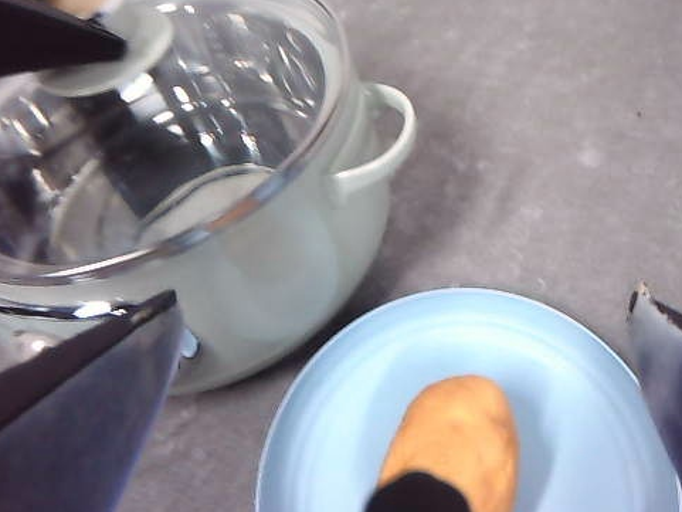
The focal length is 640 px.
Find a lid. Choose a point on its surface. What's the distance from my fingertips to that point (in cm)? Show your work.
Where the fingertips would meet: pixel (406, 308), depth ≈ 13.4 cm
Lid: pixel (78, 179), depth ≈ 41.6 cm
Forward = object depth - fingertip depth = 41.6 - 13.4 = 28.2 cm
Right of the fingertips ≈ -21.2 cm
Down from the fingertips ≈ -3.0 cm
Total distance = √(forward² + right² + down²) = √(28.2² + (-21.2)² + (-3.0)²) = 35.4 cm
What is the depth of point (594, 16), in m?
0.561
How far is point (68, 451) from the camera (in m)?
0.063
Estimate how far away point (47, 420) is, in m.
0.071
